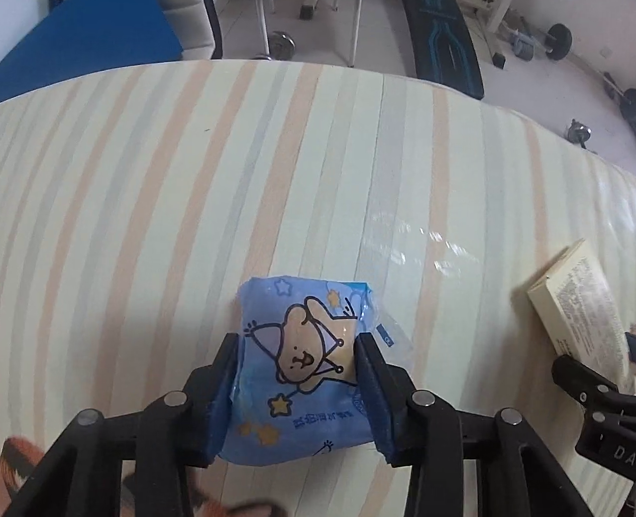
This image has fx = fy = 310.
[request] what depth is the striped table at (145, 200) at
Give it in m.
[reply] 0.24 metres.
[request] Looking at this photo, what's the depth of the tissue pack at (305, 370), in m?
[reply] The depth is 0.10 metres.
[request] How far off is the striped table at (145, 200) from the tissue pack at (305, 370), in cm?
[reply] Around 22 centimetres, point to point.
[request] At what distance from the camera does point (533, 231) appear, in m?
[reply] The depth is 0.24 metres.
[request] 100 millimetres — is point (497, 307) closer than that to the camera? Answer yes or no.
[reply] No
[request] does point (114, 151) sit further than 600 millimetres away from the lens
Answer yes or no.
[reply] No
